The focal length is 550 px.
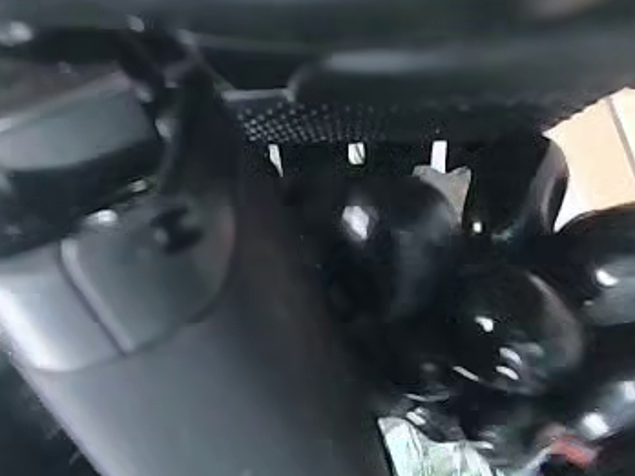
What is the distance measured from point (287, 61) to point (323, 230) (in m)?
0.030

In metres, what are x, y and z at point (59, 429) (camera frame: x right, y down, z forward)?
(-0.045, 0.033, 0.093)

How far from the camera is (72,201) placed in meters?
0.058

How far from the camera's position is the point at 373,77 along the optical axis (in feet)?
0.207

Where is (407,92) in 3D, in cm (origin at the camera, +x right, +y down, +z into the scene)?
(1.0, -1.7, 6.6)

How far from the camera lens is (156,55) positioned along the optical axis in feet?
0.189

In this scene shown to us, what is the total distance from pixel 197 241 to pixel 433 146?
0.047 m

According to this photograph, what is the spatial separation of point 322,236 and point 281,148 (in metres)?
0.016

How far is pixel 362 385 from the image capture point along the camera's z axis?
0.077m

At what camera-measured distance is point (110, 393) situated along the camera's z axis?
0.060 metres

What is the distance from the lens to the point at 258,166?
68mm

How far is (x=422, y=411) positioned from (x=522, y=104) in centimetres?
4.9

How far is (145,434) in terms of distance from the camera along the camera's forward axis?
0.202ft

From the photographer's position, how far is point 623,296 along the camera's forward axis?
0.074 m

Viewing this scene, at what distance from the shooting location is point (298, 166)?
8.9cm

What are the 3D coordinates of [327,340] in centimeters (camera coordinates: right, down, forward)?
(0.1, 1.4, 7.3)
